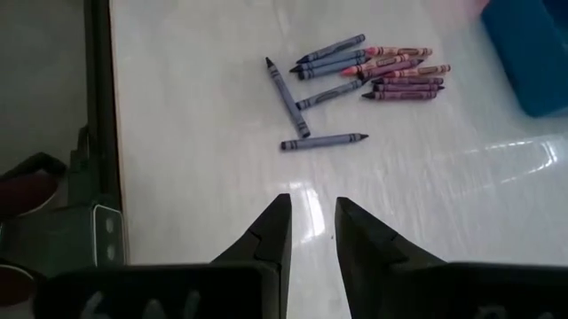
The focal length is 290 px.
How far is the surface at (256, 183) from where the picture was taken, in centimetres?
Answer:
23.5cm from the camera.
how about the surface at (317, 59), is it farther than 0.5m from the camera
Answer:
no
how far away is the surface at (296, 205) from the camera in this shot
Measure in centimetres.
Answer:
Around 23.7cm.
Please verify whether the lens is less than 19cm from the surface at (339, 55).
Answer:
no
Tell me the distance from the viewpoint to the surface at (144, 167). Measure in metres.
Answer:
It's roughly 0.215m from the lens.
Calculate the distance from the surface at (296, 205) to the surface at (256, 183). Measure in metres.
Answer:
Best guess: 0.037m.
